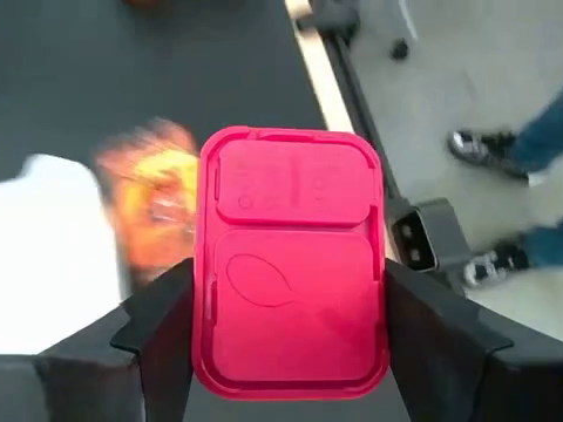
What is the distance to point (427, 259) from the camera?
0.26 meters

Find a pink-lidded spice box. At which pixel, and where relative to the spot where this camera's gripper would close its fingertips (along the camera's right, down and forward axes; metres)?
(289, 258), offset (0.000, -0.010, -0.025)

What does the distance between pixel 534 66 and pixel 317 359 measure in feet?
5.42

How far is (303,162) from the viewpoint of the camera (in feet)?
0.29

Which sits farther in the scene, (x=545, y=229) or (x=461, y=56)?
(x=461, y=56)

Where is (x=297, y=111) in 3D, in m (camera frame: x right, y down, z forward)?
(0.013, -0.085, 0.329)

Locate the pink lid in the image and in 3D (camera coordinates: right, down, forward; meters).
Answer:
(207, 317), at (-0.017, 0.023, 0.083)

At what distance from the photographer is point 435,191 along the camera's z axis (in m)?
1.20

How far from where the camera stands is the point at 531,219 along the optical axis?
1.20m

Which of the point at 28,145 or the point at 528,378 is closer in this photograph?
the point at 528,378

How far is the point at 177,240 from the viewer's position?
0.26m

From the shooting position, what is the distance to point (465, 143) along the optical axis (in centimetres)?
121.2

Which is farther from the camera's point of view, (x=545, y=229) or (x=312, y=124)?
(x=545, y=229)

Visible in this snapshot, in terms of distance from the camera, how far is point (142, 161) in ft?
0.98

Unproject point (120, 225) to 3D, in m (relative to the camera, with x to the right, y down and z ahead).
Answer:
(-0.120, 0.011, 0.274)

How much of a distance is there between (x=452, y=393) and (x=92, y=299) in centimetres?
21.3

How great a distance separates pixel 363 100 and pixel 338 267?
28.4 cm

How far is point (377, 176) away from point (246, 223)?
33mm

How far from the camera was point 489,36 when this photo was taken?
1395mm
